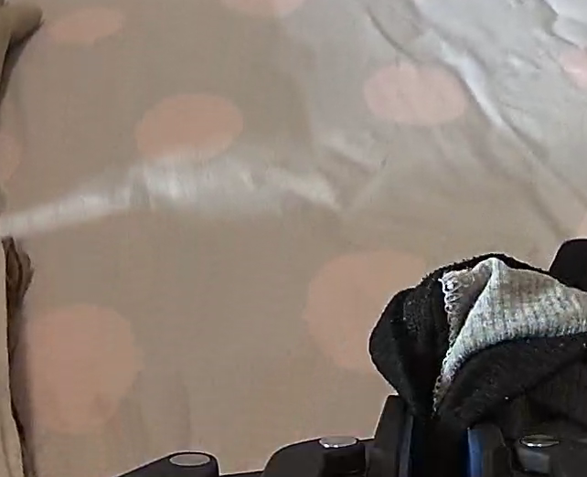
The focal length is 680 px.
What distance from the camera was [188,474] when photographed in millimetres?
94

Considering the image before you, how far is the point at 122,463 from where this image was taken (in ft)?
0.92

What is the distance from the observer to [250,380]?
30.5 cm

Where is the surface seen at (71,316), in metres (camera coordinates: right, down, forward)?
(-0.116, 0.039, 0.338)

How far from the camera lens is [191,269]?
1.161 ft

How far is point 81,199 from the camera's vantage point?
0.40 meters

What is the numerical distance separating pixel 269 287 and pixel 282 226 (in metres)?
0.04

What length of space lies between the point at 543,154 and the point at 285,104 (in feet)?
0.56

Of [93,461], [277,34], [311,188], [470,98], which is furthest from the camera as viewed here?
[277,34]

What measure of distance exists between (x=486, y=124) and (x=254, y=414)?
0.790ft

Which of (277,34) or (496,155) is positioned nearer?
(496,155)

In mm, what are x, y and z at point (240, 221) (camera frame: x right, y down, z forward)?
(-29, -9, 375)

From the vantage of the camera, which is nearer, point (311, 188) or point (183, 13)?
point (311, 188)

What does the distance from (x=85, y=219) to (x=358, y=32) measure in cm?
25.4

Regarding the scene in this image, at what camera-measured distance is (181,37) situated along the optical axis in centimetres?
51.9

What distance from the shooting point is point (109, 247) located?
0.37 m

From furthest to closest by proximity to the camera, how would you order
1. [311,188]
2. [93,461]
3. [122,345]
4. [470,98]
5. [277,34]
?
1. [277,34]
2. [470,98]
3. [311,188]
4. [122,345]
5. [93,461]

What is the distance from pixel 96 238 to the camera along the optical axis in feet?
1.23

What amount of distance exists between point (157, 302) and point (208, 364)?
0.158ft

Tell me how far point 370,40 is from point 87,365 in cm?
31.5

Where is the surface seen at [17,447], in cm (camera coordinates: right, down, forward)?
(-12.1, 8.6, 26.6)

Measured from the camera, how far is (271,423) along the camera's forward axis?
289 millimetres
